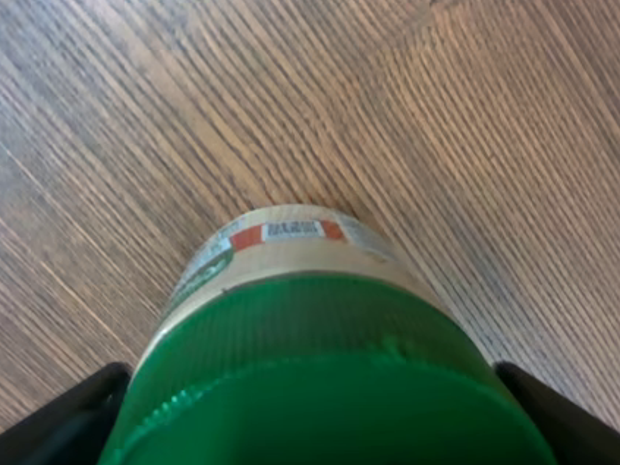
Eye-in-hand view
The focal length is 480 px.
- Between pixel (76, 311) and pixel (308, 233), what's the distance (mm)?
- 80 millimeters
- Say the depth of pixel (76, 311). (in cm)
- 14.0 centimeters
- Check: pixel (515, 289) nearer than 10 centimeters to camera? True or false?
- false
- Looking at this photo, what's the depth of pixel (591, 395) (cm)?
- 16.8 centimeters
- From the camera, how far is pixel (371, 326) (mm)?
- 65 millimeters
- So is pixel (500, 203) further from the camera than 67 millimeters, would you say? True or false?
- true
